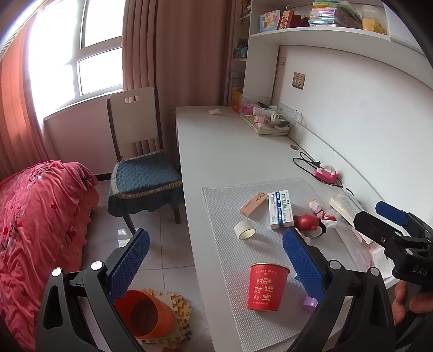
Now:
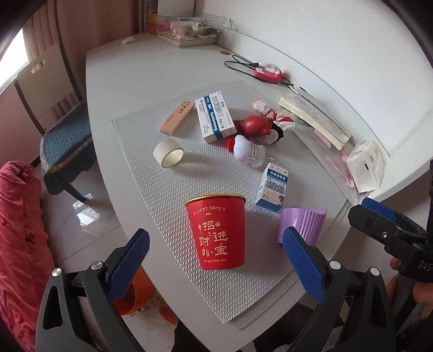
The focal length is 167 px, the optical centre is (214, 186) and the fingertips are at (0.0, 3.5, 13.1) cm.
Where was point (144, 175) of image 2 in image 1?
[223, 239]
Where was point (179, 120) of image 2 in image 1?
[255, 207]
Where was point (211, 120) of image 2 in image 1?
[278, 213]
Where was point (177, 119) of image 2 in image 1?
[253, 206]
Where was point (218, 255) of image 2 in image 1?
[263, 300]
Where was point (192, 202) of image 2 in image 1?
[257, 265]
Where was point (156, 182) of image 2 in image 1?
[230, 247]
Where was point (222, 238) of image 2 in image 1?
[270, 290]
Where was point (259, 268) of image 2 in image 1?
[284, 321]
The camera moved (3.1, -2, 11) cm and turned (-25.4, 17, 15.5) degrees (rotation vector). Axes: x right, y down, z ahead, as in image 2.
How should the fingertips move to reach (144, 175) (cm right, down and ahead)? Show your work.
Match in image 1: (223, 239)
Lens distortion: too large to triangulate
Estimated depth: about 24.0 cm
Right of the camera: about -10.8 cm
Down from the camera: about -1.7 cm
Offset = (right, down, depth) - fingertips = (-10.8, -1.7, 24.0) - (0.0, 3.5, 13.1) = (-10.8, -5.2, 10.9) cm
Would closing now pinch that exact spot? no
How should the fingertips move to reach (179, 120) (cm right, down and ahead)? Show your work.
Match in image 1: (255, 207)
Lens distortion: too large to triangulate
Estimated depth: about 27.7 cm
Right of the camera: about -6.3 cm
Down from the camera: about -11.7 cm
Offset = (right, down, depth) - fingertips = (-6.3, -11.7, 27.7) - (0.0, 3.5, 13.1) = (-6.3, -15.2, 14.6) cm
Would closing now pinch that exact spot? no
